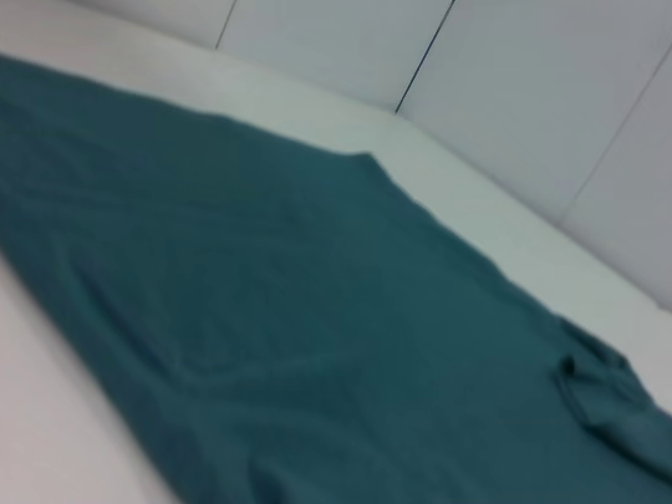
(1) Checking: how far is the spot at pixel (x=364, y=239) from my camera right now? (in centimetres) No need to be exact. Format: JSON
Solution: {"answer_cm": 66}
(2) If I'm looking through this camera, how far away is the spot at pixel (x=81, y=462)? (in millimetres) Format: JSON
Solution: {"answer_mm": 291}
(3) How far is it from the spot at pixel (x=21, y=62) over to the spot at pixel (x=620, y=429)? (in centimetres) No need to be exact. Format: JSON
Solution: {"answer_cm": 56}
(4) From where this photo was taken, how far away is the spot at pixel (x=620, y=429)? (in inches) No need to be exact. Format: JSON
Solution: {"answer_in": 20}
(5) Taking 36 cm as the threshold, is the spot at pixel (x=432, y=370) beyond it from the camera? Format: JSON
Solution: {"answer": true}
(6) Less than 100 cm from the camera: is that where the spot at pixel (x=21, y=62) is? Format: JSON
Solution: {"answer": true}
